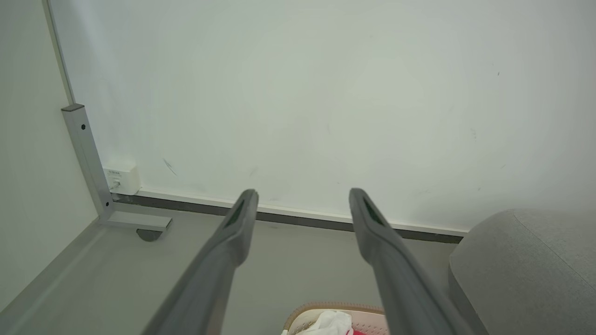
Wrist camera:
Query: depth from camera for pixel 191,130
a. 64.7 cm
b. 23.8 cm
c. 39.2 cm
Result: a
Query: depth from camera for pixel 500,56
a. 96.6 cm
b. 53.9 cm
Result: b
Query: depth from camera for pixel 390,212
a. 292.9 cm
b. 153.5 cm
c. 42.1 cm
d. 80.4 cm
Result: d
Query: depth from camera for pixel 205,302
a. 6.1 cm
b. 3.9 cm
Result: a
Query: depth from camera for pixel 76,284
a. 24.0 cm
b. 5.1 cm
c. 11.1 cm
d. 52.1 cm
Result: d
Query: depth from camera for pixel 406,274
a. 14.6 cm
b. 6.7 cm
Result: b
